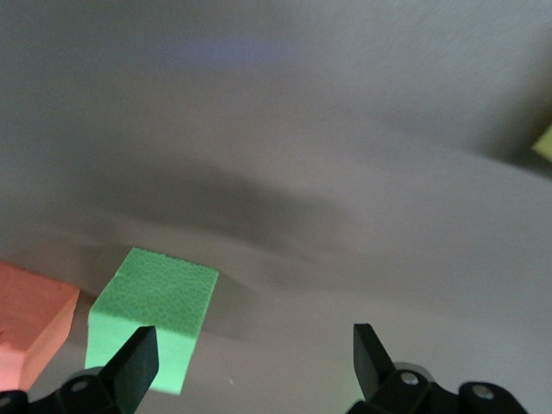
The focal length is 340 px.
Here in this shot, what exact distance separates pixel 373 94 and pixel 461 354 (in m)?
0.228

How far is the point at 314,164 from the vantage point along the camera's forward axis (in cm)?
18.6

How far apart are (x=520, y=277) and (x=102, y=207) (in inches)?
10.94

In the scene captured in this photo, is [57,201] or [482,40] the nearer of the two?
[482,40]

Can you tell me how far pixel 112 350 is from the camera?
0.185 m

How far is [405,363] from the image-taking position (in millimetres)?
263

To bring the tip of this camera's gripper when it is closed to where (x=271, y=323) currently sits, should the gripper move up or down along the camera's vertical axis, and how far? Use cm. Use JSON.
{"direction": "down", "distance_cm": 3.1}

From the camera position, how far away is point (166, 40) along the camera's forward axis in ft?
0.514

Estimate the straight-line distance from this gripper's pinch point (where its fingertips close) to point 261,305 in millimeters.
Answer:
89

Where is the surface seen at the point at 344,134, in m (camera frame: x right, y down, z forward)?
(0.035, -0.039, 0.175)

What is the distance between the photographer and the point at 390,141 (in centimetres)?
17.6

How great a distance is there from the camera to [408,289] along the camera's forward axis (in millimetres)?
233

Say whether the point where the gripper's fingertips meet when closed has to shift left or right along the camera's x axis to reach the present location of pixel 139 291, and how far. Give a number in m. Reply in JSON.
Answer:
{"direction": "left", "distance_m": 0.070}

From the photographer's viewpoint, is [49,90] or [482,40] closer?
[482,40]

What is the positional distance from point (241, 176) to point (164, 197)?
5.1 centimetres

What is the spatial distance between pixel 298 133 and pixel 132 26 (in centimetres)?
9.4

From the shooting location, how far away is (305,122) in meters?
0.174

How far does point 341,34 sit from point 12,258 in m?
0.267

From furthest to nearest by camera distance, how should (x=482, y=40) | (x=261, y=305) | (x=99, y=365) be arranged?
1. (x=261, y=305)
2. (x=99, y=365)
3. (x=482, y=40)

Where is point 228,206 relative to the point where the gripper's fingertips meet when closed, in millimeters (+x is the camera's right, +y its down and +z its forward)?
(-20, -61, 41)

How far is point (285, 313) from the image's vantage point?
255mm

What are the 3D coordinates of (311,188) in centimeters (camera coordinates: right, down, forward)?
(2.0, -1.2, 19.4)

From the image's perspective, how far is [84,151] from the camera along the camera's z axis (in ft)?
0.627

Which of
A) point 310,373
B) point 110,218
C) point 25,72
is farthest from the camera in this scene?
point 310,373

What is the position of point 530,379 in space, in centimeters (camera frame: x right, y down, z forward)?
(21.3, 14.4, 27.9)

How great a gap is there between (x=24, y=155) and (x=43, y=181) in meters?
0.018

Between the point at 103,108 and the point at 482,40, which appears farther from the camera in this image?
the point at 103,108
